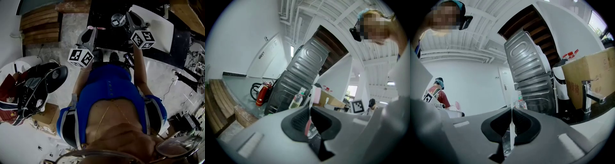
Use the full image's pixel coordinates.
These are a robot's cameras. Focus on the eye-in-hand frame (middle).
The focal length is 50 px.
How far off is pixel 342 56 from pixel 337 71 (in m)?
0.59

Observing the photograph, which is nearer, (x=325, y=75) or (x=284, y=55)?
(x=325, y=75)

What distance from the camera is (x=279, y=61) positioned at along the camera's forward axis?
280.9 centimetres

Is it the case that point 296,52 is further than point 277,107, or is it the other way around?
point 296,52

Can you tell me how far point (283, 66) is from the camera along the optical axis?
3.97 m

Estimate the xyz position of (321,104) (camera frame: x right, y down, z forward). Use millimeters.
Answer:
(198, 350, 685)

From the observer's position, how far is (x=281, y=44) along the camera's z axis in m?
1.95

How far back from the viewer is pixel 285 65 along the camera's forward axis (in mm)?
4049

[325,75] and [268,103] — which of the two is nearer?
[268,103]

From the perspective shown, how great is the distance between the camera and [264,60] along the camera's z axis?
1572 millimetres

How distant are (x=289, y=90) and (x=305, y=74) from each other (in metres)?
0.34

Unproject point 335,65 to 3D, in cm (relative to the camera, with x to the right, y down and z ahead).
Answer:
(117.3, -70.4, 182.8)

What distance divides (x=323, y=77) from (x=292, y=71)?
5.936 ft

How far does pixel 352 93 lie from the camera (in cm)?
318.2

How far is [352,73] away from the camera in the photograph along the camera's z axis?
6.606 feet

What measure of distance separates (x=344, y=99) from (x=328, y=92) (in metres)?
0.72

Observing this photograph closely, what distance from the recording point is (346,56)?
1458 millimetres
